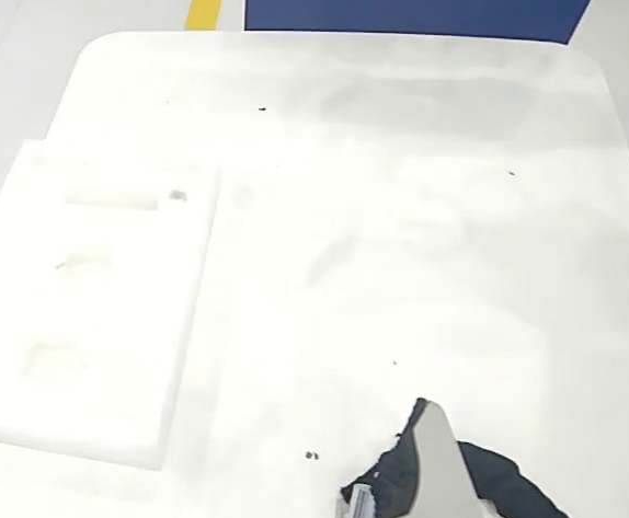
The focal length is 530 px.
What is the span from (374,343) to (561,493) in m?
0.166

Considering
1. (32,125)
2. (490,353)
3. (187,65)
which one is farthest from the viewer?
(32,125)

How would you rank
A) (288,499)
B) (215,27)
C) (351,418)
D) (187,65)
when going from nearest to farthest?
(288,499) → (351,418) → (187,65) → (215,27)

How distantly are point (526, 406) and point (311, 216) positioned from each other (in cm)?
24.2

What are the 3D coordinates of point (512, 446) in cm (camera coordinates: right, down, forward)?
(14.4, 13.7, 41.9)

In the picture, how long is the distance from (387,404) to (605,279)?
0.230 meters

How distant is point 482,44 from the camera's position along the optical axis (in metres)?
0.734

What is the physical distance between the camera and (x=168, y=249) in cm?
45.0

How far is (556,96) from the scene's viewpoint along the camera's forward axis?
683 millimetres

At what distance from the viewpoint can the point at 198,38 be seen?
702 millimetres

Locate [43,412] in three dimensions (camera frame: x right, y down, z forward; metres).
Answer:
(-0.190, 0.106, 0.337)

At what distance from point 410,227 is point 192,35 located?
0.383 m

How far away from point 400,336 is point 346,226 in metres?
0.123

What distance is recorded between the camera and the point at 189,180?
50.3cm

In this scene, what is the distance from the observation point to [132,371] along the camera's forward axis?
14.50 inches

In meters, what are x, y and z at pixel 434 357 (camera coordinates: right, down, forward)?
(0.094, 0.079, 0.458)

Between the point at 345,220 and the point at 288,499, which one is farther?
the point at 345,220

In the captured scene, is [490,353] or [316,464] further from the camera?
[490,353]

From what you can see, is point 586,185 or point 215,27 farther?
point 215,27

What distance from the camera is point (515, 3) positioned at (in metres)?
0.770

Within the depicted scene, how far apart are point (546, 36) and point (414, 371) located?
54.0 cm

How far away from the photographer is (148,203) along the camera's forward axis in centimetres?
48.5

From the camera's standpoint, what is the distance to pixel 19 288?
405 millimetres
